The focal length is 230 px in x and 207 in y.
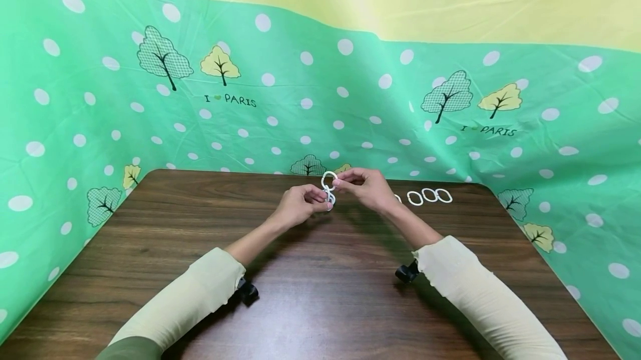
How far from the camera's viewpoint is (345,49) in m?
0.37

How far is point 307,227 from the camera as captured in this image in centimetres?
55.7

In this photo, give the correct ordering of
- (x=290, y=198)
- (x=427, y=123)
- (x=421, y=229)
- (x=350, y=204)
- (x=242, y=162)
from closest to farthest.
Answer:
(x=421, y=229)
(x=290, y=198)
(x=427, y=123)
(x=350, y=204)
(x=242, y=162)

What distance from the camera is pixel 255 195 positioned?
24.72 inches

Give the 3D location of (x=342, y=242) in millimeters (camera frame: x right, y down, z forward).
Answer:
(69, 155, 530)

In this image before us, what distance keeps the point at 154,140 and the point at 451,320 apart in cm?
79.2

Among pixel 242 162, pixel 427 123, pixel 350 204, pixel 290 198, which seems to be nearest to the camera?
pixel 290 198

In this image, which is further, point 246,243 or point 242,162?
point 242,162

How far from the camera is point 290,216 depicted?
45.0 cm

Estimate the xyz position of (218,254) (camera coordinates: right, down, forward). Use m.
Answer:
(-0.152, 0.132, 0.378)

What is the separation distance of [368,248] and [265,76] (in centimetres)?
45.8

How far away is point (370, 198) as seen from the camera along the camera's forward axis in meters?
0.44

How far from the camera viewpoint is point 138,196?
23.97 inches

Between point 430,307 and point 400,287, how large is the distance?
6.0 centimetres

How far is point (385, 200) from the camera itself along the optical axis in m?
0.43

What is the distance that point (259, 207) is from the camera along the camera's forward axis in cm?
59.5

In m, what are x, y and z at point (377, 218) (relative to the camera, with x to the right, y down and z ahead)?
(0.160, 0.104, 0.575)

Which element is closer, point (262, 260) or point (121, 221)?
point (262, 260)

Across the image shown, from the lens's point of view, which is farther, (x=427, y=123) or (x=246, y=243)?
(x=427, y=123)

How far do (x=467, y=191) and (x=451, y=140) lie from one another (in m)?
0.20

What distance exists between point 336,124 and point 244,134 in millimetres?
233

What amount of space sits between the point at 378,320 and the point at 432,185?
46.9 cm

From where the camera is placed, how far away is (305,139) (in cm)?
58.5
